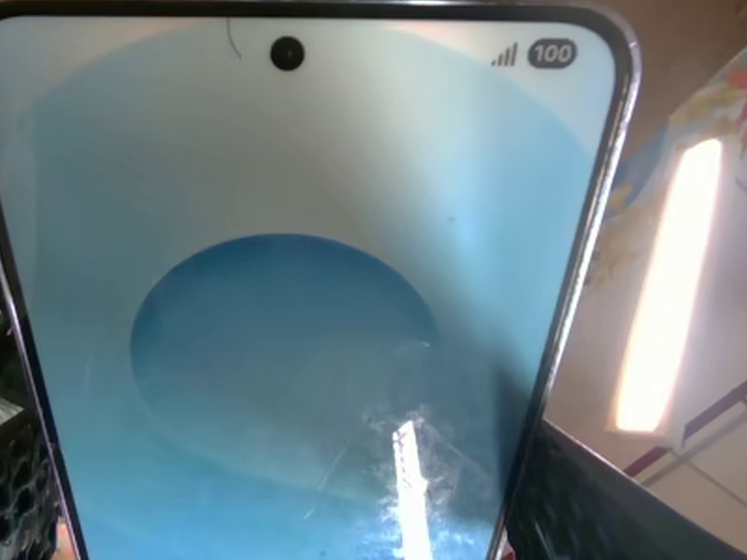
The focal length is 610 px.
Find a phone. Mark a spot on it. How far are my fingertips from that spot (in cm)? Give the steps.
Where the fingertips would meet: at (281, 439), depth ≈ 9.5 cm
Phone: at (296, 175), depth ≈ 7.0 cm
Forward = object depth - fingertip depth = 7.0 - 9.5 = -2.5 cm
Right of the fingertips ≈ 0.2 cm
Down from the fingertips ≈ -3.9 cm
Total distance = sqrt(forward^2 + right^2 + down^2) = sqrt((-2.5)^2 + 0.2^2 + (-3.9)^2) = 4.6 cm
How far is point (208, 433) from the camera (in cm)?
8.7
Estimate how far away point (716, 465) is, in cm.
221.5
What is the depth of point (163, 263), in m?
0.08
